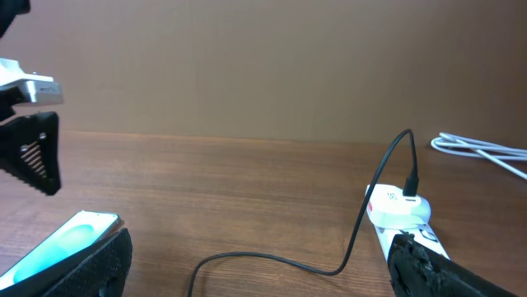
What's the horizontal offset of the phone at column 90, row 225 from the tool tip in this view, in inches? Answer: left 9.2 in
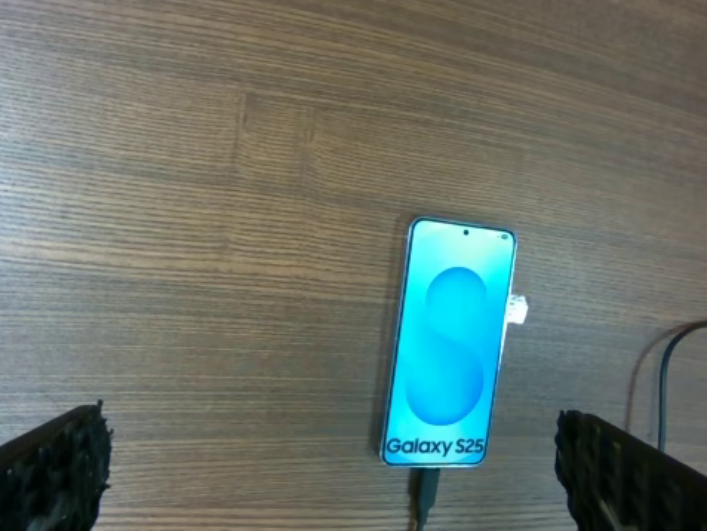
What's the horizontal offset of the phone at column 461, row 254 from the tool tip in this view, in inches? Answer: right 2.8 in
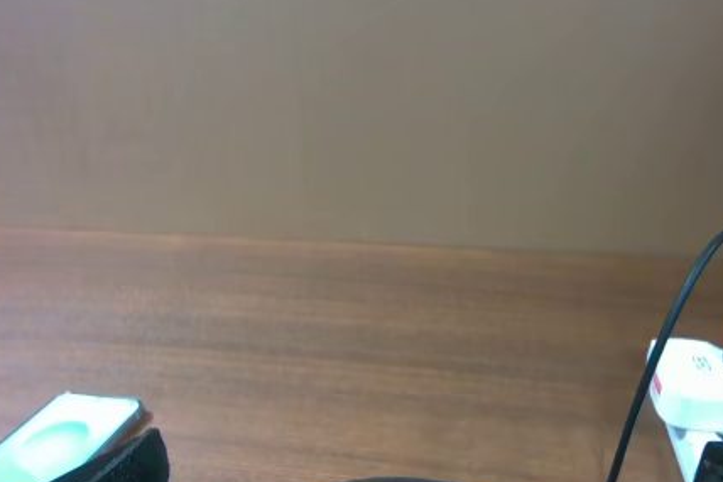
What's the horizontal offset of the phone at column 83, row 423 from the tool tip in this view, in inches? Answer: left 9.1 in
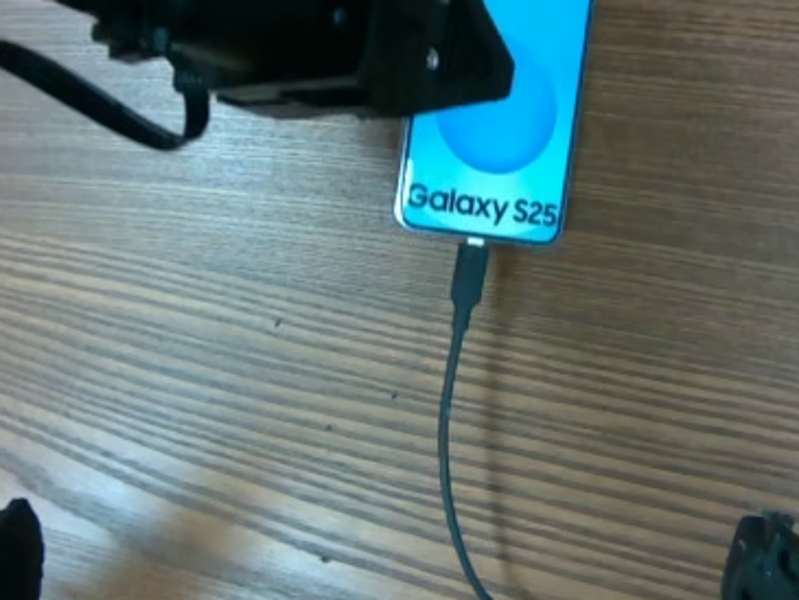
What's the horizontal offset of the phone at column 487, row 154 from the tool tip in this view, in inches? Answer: right 1.5 in
